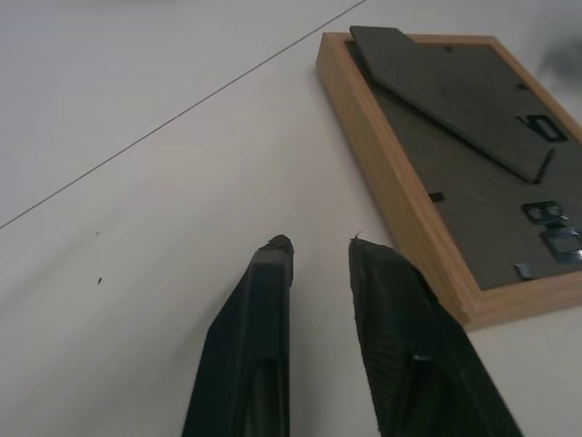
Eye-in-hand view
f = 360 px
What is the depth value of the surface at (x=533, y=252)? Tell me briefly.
Somewhere near 5.2 in.
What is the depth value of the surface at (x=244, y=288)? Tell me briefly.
Somewhere near 2.9 in.
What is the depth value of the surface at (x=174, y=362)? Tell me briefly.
Somewhere near 4.4 in.
